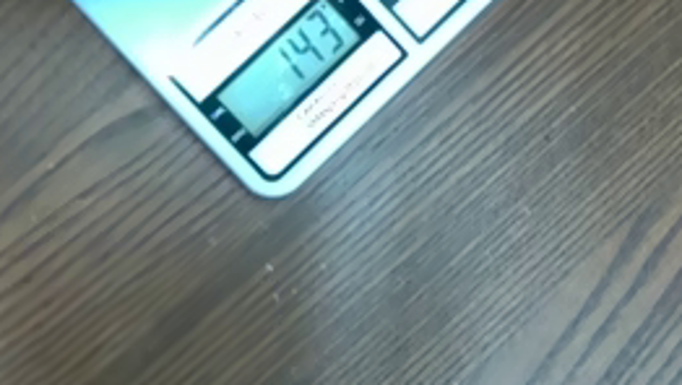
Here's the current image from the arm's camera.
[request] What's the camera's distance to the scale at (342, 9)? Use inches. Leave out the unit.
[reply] 11.7
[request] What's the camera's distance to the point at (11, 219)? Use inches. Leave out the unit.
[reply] 12.0
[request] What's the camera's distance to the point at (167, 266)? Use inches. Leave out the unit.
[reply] 12.2
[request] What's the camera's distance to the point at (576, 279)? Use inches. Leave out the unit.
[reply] 12.7
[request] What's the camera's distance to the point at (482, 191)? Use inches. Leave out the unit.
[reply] 12.6
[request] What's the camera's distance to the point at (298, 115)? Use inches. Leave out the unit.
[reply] 11.7
